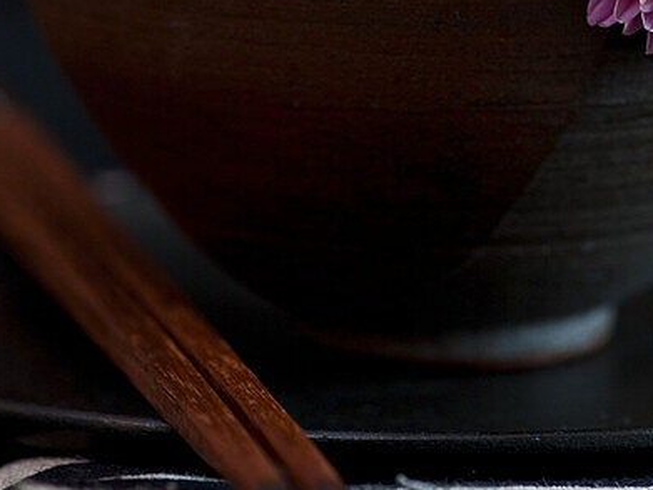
(1) Estimate the distance from the camera to the pair of wooden chopsticks. [meters] Return JSON.
Solution: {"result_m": 0.511}
(2) Give me the depth of the surface at (404,378). [meters] Return JSON.
Solution: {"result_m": 0.495}
(3) please estimate depth for the bowl foot base located at (486,341)
[meters] Return JSON.
Solution: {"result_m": 0.500}
(4) Let me know the depth of the brown ceramic bowl. [meters] Return JSON.
Solution: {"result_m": 0.466}
(5) Are the camera and the surface at (364,261) more than 0.21m apart? Return JSON.
Solution: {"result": true}
(6) Tell me the distance from the viewpoint to the surface at (526,52). [meters] Return JSON.
Solution: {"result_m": 0.464}
(7) From the camera, how far is the surface at (204,183) in meters? Return JSON.
Solution: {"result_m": 0.489}
(8) Tell me how far it is between the pair of wooden chopsticks located at (116,291) and the surface at (526,52). [meters] Return JSON.
Solution: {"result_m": 0.090}
